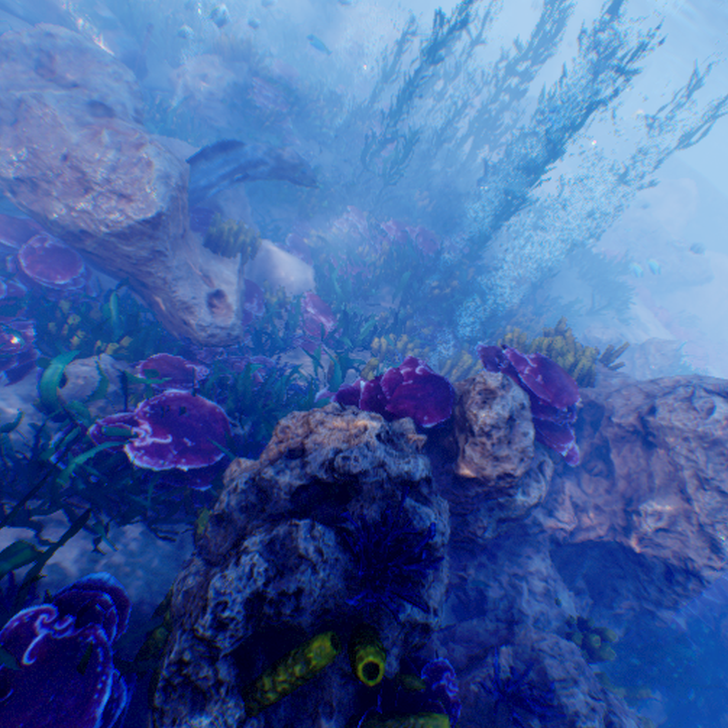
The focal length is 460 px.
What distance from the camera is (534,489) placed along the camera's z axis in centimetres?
518

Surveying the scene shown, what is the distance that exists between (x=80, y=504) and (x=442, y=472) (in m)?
3.64

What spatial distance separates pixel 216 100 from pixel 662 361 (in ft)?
53.8

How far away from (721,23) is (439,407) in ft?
117

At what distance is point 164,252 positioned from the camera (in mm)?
6654

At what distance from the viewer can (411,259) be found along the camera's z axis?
1198 centimetres

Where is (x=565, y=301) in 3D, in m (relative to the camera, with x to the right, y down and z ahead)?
(8.33, -2.58, 18.90)

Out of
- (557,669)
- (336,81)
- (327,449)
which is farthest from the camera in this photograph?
(336,81)

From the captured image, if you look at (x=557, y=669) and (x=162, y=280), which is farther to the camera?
(x=162, y=280)

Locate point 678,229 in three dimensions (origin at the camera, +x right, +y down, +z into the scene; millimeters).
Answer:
(21391, -9172, 30823)

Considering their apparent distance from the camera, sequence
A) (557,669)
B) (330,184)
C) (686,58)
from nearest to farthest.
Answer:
(557,669) < (330,184) < (686,58)

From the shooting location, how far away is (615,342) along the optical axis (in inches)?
660

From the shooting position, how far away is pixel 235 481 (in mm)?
3524

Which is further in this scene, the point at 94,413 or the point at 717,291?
the point at 717,291

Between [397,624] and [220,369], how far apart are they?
17.3ft

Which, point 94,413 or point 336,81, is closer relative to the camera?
point 94,413

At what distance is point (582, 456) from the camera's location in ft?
24.6

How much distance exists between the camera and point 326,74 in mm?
22055

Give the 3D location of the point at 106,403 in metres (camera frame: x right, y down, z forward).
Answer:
(-3.04, 0.46, 5.56)

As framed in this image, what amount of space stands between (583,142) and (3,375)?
140 feet

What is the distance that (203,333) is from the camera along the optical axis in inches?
278

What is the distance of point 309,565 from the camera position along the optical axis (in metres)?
2.89

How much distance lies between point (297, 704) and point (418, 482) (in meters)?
1.59
